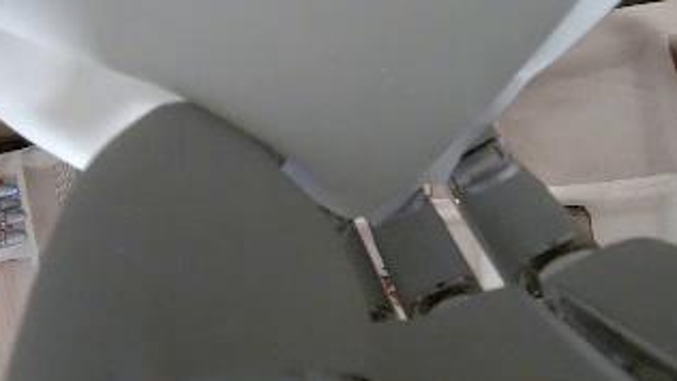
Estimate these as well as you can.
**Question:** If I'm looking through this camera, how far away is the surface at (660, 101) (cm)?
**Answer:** Approximately 62.3 centimeters.

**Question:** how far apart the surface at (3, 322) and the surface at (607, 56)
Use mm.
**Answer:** Approximately 1080 millimeters.

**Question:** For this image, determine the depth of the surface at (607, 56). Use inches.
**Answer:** Approximately 25.1 inches.

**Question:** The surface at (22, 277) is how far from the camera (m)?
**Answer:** Approximately 0.860 meters.

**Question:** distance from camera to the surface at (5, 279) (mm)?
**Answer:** Approximately 851 millimeters.

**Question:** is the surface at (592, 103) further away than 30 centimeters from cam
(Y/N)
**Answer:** Y.

